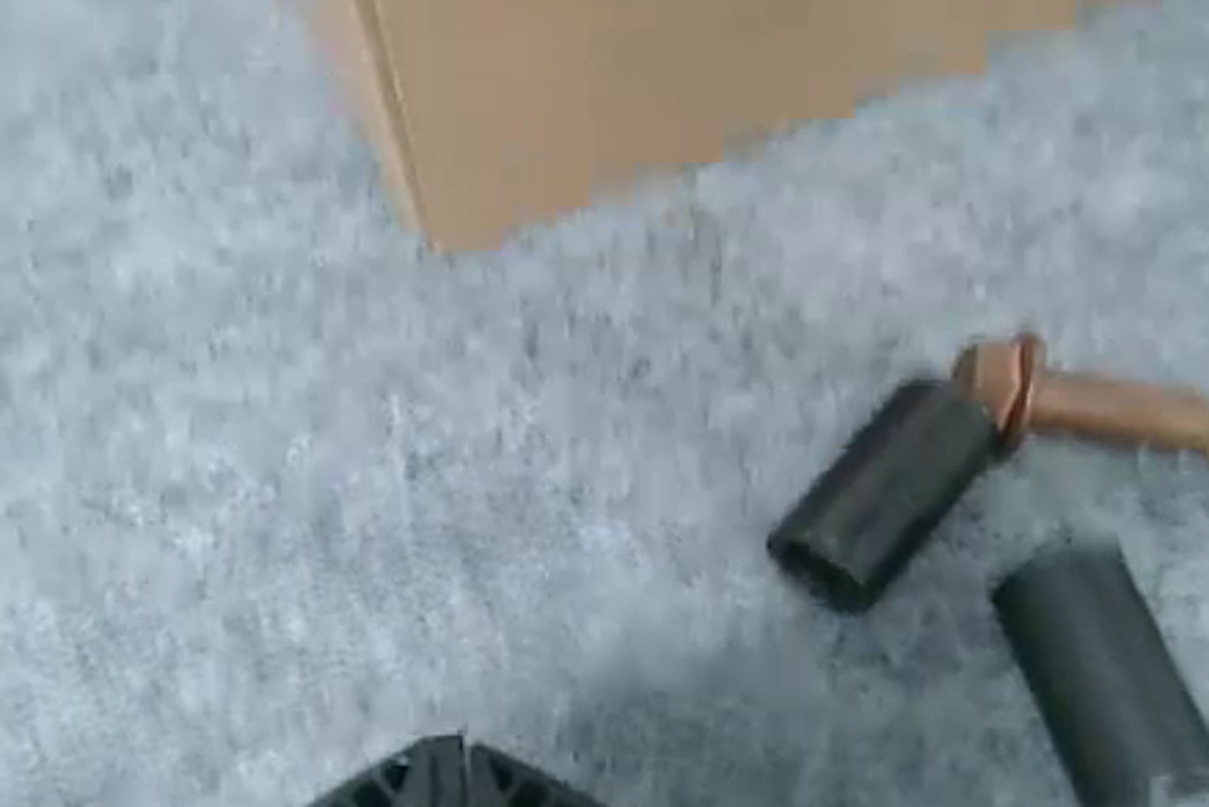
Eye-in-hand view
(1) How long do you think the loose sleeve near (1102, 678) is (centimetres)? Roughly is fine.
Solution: 4
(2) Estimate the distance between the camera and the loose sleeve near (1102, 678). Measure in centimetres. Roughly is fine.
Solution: 16
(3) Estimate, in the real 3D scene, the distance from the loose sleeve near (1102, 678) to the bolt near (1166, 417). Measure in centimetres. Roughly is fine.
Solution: 5
